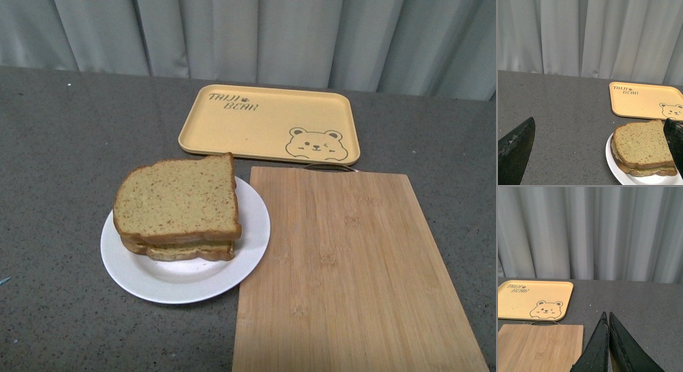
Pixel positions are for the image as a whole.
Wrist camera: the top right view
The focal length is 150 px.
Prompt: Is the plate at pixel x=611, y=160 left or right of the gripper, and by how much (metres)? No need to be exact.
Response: 0.05 metres right

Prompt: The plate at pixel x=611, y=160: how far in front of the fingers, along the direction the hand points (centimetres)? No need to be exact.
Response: 16 centimetres

